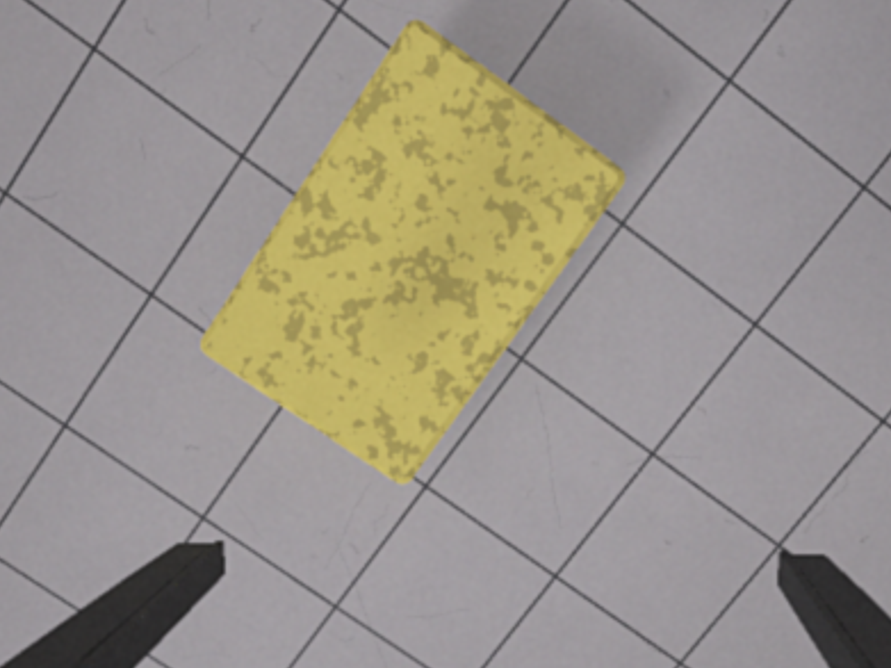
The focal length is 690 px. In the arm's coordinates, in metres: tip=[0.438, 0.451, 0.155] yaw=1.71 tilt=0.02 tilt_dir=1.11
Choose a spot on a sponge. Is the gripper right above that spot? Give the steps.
Sponge: pixel (411, 254)
Going straight down, the gripper lands at: (515, 449)
Gap right in the image ~ -0.024 m
Gap up in the image ~ 0.057 m
Image right, in the arm's axes = (cos(yaw), sin(yaw)) = (cos(1.71), sin(1.71)) = (-0.139, 0.990)
Image up, in the arm's axes = (-sin(yaw), cos(yaw)) = (-0.990, -0.139)
Move = gap right * image right + gap up * image up = -0.024 * (-0.139, 0.990) + 0.057 * (-0.990, -0.139) = (-0.053, -0.032) m
New position = tip + move = (0.438, 0.451) + (-0.053, -0.032) = (0.385, 0.419) m
Length of the move = sqrt((-0.053)**2 + (-0.032)**2) = 0.062 m
Lined up (within 0.02 m)? 0.062 >= 0.02, so no
